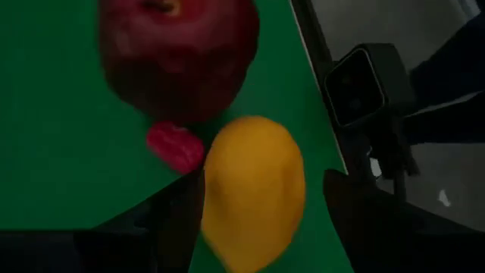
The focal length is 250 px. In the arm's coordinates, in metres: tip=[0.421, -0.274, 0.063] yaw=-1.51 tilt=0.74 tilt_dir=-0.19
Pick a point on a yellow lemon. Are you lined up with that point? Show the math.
Yellow lemon: pixel (253, 167)
Spot straight below the gripper: (266, 181)
Gap right in the image ~ -0.006 m
Gap up in the image ~ 0.006 m
Image right, in the arm's axes = (cos(yaw), sin(yaw)) = (cos(-1.51), sin(-1.51)) = (0.061, -0.998)
Image up, in the arm's axes = (-sin(yaw), cos(yaw)) = (0.998, 0.061)
Move = gap right * image right + gap up * image up = -0.006 * (0.061, -0.998) + 0.006 * (0.998, 0.061) = (0.006, 0.006) m
Goal = tip + move = (0.421, -0.274) + (0.006, 0.006) = (0.427, -0.268) m
Distance to move = sqrt(0.006**2 + 0.006**2) = 0.008 m
Lined up (within 0.02 m)? 0.008 < 0.02, so yes
